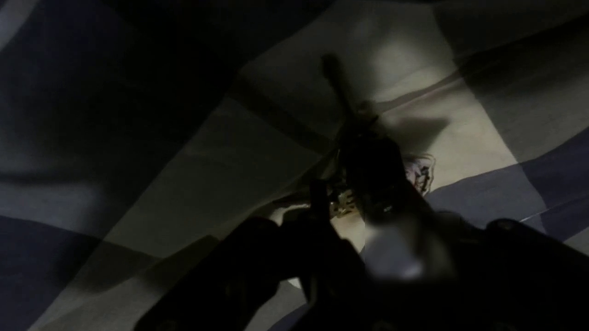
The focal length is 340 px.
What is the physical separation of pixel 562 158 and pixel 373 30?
0.468ft

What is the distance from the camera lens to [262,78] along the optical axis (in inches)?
5.30

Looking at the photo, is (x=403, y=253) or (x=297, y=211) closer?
(x=297, y=211)

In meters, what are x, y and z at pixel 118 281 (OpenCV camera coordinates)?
(-0.073, 0.047, 0.139)

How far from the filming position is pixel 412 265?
22.8cm

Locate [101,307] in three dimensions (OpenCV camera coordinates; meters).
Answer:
(-0.084, 0.061, 0.147)

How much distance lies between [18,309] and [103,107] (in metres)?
0.08

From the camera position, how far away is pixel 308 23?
119mm

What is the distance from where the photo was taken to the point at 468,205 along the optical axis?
0.21 metres

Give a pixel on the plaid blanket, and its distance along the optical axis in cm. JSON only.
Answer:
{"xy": [184, 184], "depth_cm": 13.5}

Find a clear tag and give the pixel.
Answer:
(421, 174)

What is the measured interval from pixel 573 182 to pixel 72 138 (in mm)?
257

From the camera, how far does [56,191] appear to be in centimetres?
10.8

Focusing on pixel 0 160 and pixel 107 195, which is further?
pixel 107 195

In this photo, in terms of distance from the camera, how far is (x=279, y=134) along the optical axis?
15.6 cm

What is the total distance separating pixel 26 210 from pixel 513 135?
0.709 ft

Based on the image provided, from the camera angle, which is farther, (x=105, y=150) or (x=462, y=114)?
(x=462, y=114)

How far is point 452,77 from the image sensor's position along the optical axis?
16.2 centimetres

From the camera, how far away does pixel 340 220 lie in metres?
0.20
